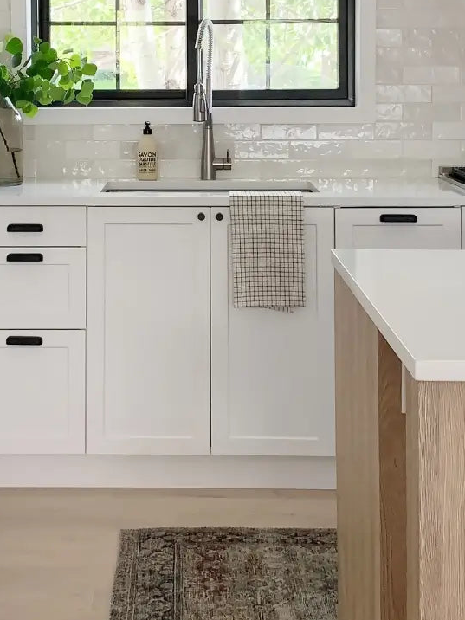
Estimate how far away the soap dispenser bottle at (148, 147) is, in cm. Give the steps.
Opposite edges: (147, 121), (147, 180)
Physical size: about 20.8 cm
Apparent size = 180 - 121 = 59 px
Focal length: about 1310 px
Distance from the camera = focal length * physical size / apparent size = 1310 * 20.8 / 59 = 461.8 cm
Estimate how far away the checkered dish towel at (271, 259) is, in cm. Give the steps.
Opposite edges: (267, 192), (267, 309)
Physical size: about 36.3 cm
Apparent size = 309 - 192 = 117 px
Distance from the camera = focal length * physical size / apparent size = 1310 * 36.3 / 117 = 406.4 cm
